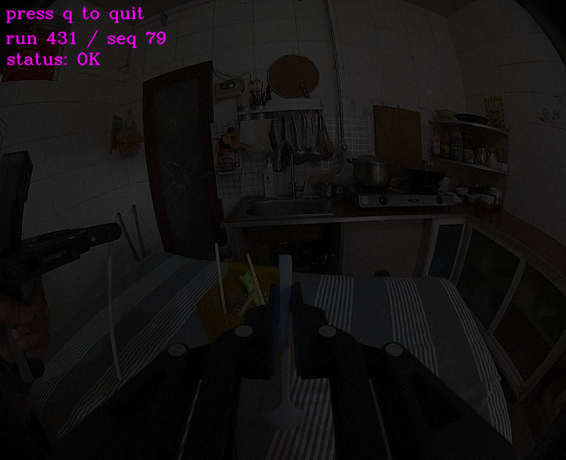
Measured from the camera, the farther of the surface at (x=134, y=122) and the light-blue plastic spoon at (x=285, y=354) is the surface at (x=134, y=122).
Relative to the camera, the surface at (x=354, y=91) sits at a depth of 4.3 feet.
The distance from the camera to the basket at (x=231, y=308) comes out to 1.3 feet.
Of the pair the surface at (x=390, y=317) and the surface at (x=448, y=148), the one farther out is the surface at (x=448, y=148).
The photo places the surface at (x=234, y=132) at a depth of 4.3 feet.
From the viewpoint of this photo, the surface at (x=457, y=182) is 4.9 feet away.
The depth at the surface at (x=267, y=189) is 5.0 feet.
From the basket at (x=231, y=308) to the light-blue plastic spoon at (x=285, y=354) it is 1.0 feet.
